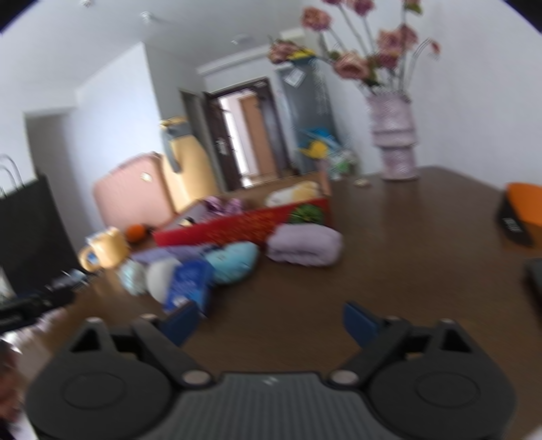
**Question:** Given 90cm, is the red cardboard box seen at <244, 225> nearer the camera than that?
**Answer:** Yes.

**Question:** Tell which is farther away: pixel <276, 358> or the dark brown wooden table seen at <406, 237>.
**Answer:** The dark brown wooden table seen at <406, 237>.

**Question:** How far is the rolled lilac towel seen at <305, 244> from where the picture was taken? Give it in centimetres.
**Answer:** 31.6cm.

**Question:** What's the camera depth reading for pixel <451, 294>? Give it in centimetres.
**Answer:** 20.4cm.

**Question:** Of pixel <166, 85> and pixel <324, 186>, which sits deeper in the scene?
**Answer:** Pixel <166, 85>.

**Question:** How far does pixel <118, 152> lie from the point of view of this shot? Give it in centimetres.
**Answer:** 266.1cm.

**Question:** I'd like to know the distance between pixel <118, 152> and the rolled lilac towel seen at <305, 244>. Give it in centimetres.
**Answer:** 331.7cm.

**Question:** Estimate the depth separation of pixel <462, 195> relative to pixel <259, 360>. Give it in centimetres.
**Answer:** 20.5cm.

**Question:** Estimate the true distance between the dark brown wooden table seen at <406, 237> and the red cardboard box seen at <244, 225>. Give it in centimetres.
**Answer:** 24.9cm.

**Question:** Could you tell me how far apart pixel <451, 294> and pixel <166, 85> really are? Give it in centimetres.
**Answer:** 358.8cm.

